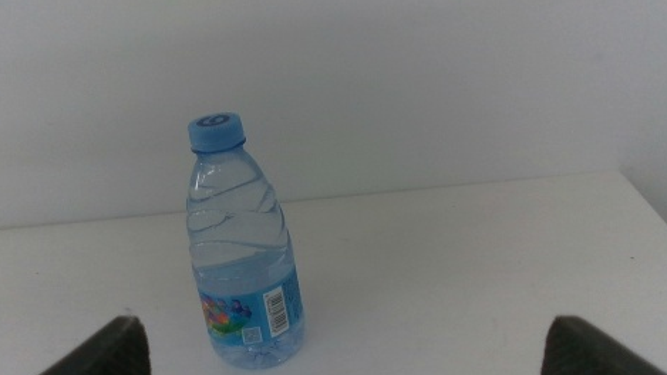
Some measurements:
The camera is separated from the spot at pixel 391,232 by 567 mm.
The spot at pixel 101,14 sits 595 mm from the camera.
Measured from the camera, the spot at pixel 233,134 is 359 mm away.
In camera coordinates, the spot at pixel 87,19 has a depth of 598 mm.
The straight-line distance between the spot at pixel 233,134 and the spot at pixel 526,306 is 237 mm.
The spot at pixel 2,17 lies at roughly 602 mm from the camera.
